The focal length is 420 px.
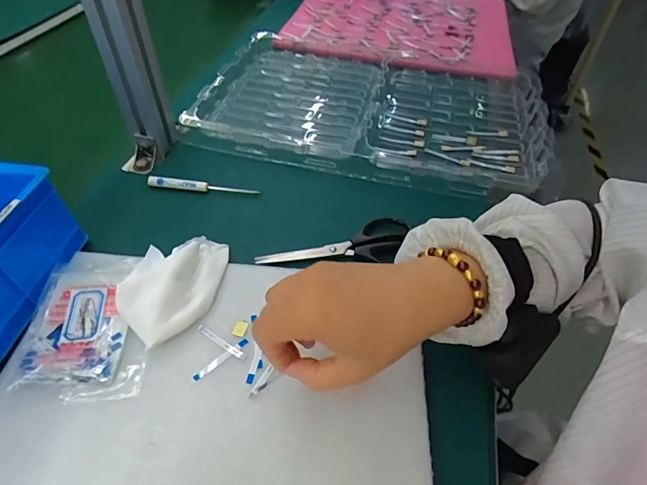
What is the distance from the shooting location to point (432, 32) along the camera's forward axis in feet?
2.440

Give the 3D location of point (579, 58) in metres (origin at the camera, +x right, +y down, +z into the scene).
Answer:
(0.889, -0.641, 1.448)

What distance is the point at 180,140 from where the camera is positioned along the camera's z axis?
1.802 feet

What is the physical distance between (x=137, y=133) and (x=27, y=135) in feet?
1.120

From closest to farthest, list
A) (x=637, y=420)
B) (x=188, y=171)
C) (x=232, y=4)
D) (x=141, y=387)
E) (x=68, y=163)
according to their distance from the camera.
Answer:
(x=637, y=420)
(x=141, y=387)
(x=188, y=171)
(x=68, y=163)
(x=232, y=4)

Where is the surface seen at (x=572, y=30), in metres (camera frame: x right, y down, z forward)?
(0.757, -0.645, 1.267)

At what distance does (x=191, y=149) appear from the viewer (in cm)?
53.7

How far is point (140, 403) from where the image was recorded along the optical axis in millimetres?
311

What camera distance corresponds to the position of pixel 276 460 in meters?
0.290

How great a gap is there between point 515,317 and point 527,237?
0.060m

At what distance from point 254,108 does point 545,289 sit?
466mm

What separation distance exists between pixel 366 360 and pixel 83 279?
26.8 cm

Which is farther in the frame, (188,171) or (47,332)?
(188,171)

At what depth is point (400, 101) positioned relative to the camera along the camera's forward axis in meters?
0.616

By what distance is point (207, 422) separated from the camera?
12.07 inches

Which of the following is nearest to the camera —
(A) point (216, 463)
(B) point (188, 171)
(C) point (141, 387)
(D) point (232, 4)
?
(A) point (216, 463)

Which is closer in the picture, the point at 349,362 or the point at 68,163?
the point at 349,362

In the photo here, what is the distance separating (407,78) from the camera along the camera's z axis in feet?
2.139

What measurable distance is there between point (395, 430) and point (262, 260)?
0.659ft

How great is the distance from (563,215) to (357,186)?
0.764 ft

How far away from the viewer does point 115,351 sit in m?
0.335

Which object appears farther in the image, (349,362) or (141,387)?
(141,387)

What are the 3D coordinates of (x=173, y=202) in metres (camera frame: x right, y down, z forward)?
(-0.175, -0.047, 0.486)
